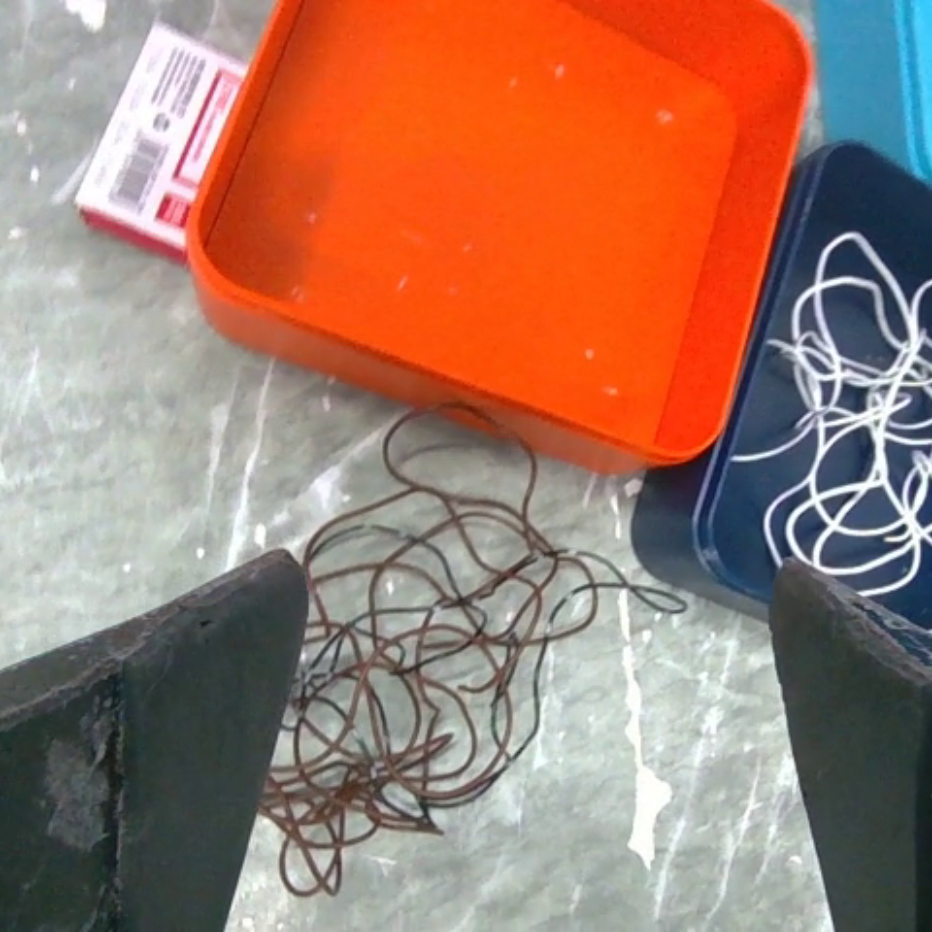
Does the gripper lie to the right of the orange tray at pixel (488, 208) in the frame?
yes
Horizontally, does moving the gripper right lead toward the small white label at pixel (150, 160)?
no
